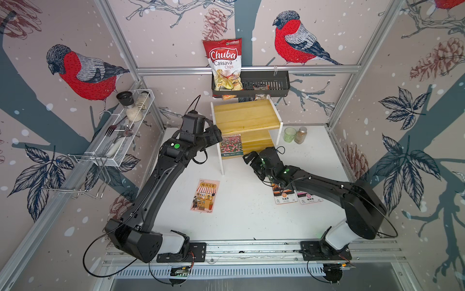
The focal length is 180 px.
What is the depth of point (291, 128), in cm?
111.6
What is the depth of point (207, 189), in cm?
93.2
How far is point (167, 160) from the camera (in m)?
0.47
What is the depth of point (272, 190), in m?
0.93
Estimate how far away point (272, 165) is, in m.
0.66
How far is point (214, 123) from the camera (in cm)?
75.3
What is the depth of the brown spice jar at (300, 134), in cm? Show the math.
Actual size: about 11.4 cm
Edges: (296, 142), (305, 126)
Apparent size = sqrt((305 - 296)^2 + (142 - 126)^2) = 18 px
Depth = focal length * actual size / apparent size = 180 * 11.4 / 18 = 114.0 cm
